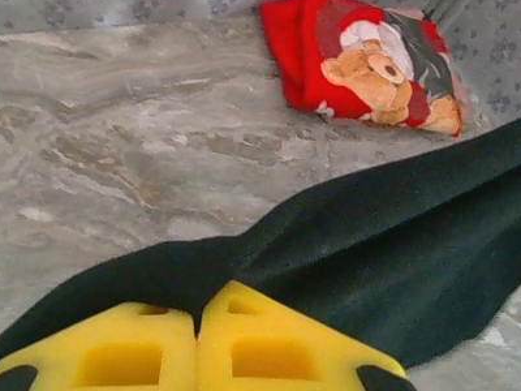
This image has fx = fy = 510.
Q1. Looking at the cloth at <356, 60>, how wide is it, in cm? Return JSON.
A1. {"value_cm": 26.0}

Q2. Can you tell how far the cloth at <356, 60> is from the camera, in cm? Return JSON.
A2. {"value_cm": 67.8}

